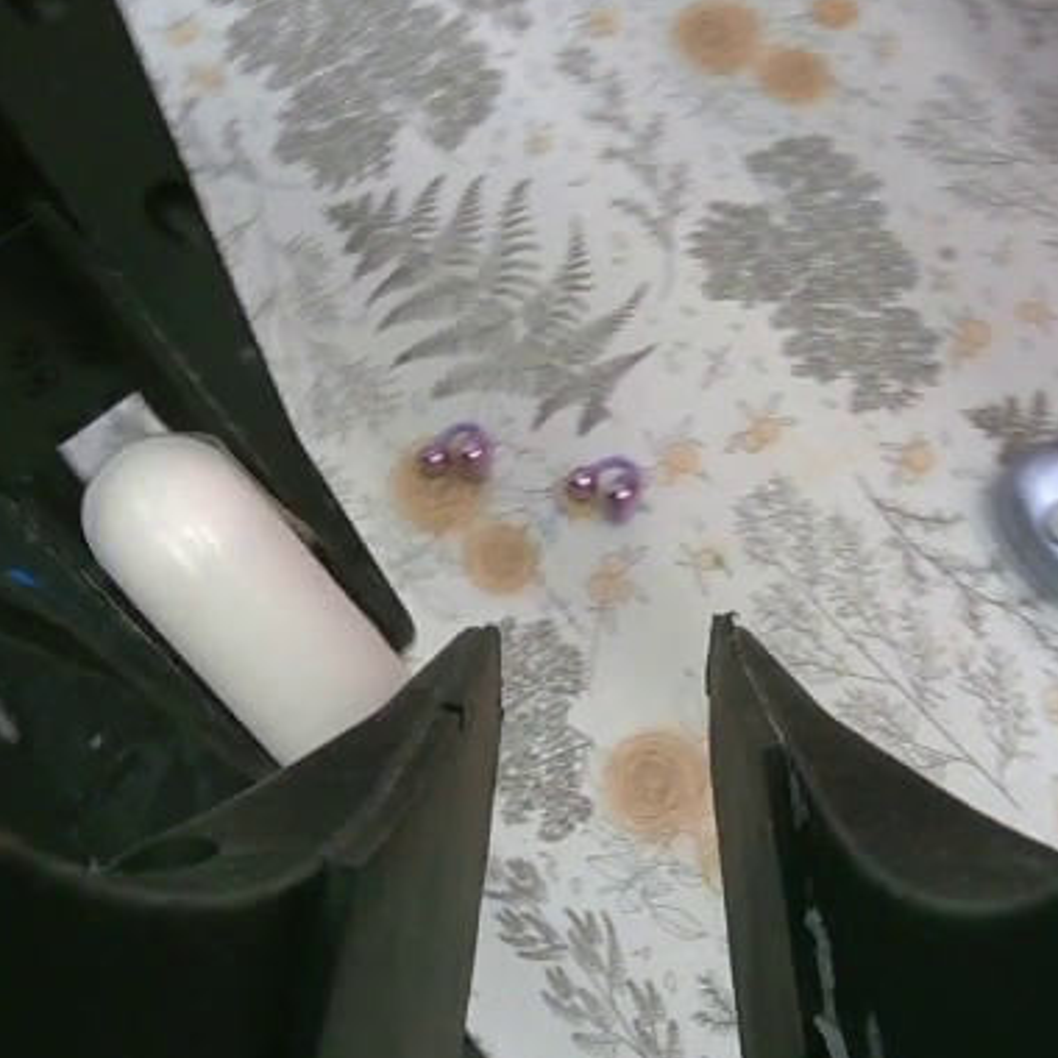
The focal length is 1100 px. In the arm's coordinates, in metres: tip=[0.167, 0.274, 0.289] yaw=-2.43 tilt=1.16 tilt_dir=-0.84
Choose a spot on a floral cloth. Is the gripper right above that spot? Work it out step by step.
Floral cloth: pixel (728, 157)
Spot straight below the gripper: (656, 769)
Offset right in the image ≈ 0.035 m
Offset up in the image ≈ 0.258 m
Image right, in the arm's axes = (cos(yaw), sin(yaw)) = (cos(-2.43), sin(-2.43)) = (-0.757, -0.653)
Image up, in the arm's axes = (-sin(yaw), cos(yaw)) = (0.653, -0.757)
Move = offset right × image right + offset up × image up = 0.035 × (-0.757, -0.653) + 0.258 × (0.653, -0.757) = (0.142, -0.218) m
New position = tip + move = (0.167, 0.274) + (0.142, -0.218) = (0.309, 0.056) m
Length of the move = √(0.142² + (-0.218)²) = 0.260 m
Lined up (within 0.02 m)? 0.260 ≥ 0.02, so no
